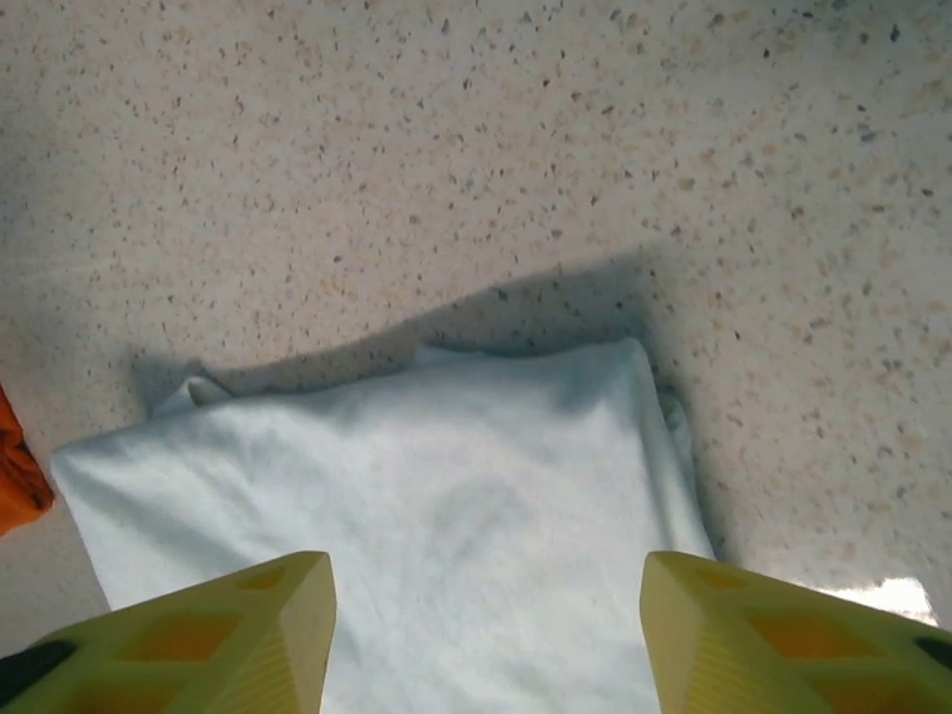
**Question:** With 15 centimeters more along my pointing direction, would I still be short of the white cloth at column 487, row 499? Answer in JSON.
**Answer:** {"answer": false}

